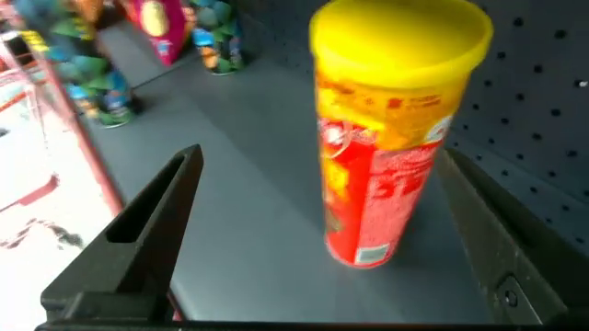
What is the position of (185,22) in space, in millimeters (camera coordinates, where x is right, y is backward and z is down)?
(-185, -511, -244)

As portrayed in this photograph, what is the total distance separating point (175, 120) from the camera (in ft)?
1.38

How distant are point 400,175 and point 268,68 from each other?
1.239 feet

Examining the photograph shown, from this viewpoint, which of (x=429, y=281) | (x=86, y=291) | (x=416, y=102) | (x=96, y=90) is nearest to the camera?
(x=86, y=291)

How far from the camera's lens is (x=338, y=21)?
13.1 cm

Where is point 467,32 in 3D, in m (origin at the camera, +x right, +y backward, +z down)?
(0.067, -0.119, -0.053)

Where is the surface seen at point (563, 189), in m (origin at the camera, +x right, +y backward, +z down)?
(0.225, -0.256, 0.019)

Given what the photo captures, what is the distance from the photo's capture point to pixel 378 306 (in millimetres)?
256

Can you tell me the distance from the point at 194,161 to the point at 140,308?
0.06 meters

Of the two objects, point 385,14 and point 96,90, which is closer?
point 385,14

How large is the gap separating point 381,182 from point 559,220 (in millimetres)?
216

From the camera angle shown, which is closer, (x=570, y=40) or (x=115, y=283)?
(x=115, y=283)

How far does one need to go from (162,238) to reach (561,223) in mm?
331

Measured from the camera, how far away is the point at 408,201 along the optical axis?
19.2 cm

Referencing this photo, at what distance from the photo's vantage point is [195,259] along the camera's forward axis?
0.29 m

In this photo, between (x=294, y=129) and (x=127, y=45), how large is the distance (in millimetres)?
408

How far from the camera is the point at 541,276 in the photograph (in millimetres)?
67

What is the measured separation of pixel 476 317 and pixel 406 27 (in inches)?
9.43

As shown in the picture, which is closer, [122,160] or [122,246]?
[122,246]

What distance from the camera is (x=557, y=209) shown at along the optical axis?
26.7 cm

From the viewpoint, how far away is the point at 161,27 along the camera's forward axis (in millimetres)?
502

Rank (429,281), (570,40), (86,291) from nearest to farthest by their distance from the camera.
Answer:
1. (86,291)
2. (570,40)
3. (429,281)

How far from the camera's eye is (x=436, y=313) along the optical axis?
250 mm
